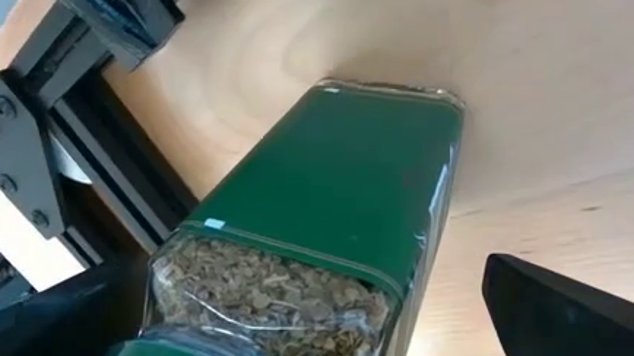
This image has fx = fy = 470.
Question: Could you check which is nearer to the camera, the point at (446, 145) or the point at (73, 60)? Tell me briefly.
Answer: The point at (446, 145), it seems.

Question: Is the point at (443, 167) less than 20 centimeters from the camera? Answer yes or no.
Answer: yes

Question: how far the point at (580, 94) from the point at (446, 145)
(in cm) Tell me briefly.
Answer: Looks like 3.5 centimeters.

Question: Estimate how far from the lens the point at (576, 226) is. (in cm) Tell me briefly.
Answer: Maybe 13.7 centimeters.

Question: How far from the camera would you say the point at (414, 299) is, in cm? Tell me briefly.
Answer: Roughly 8.9 centimeters from the viewpoint.

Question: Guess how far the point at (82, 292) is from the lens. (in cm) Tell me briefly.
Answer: Close to 7.7 centimeters.

